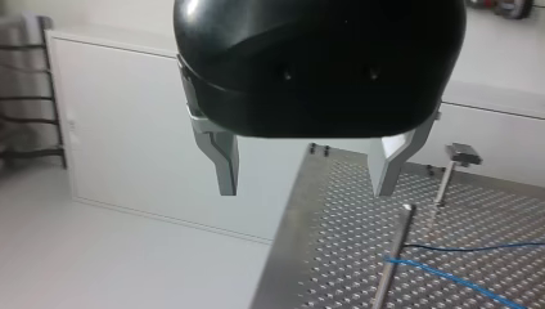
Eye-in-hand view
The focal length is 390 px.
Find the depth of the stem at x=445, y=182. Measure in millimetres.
668 mm or so.

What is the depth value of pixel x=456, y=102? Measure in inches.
Depth: 46.7 in.

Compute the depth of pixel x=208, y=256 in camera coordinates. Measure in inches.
About 58.8 in from the camera.

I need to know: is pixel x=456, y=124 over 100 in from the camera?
no

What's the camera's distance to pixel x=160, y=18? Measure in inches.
60.6 in from the camera.

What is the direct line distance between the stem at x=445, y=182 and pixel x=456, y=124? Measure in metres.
0.630 m

